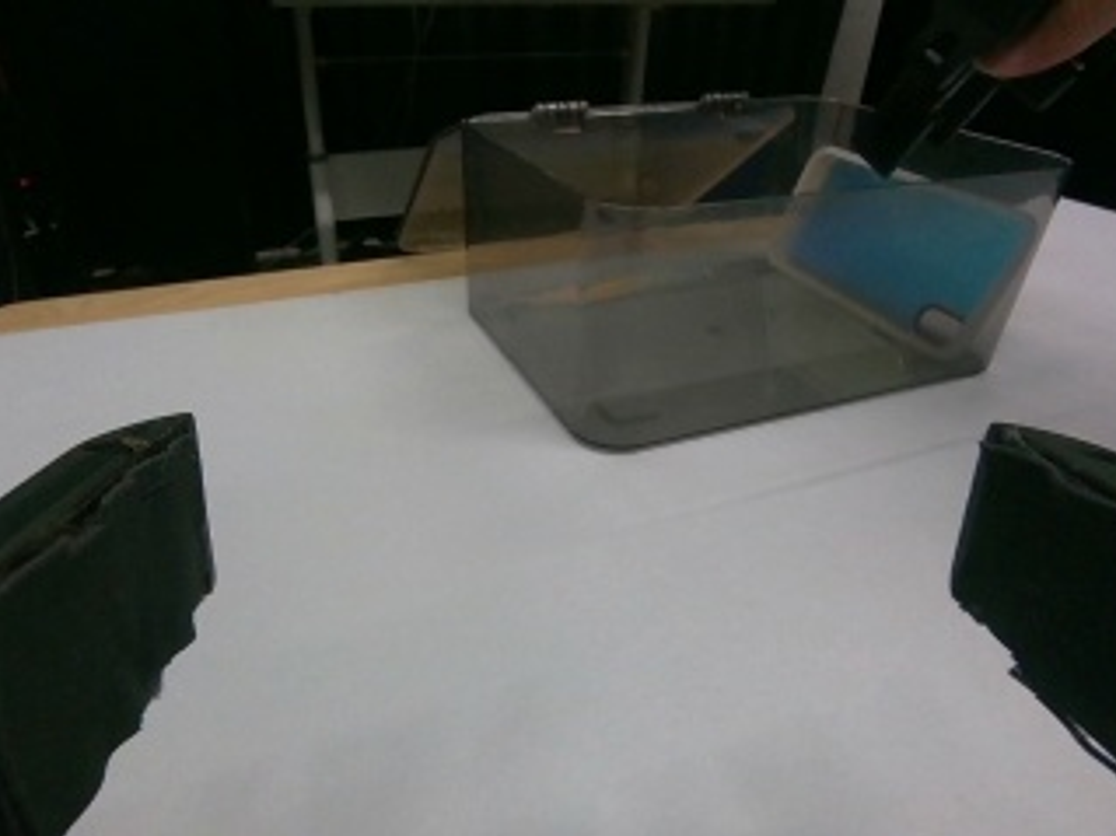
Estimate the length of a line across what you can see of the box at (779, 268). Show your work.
Physical size: about 25.4 cm
Edge pixels: (469, 282), (1031, 258)
Size in the image = sqrt((1031 - 469)^2 + (282 - 258)^2) = 563 px
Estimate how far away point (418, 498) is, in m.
0.274
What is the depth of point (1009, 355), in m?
0.381
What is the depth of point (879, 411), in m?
0.332
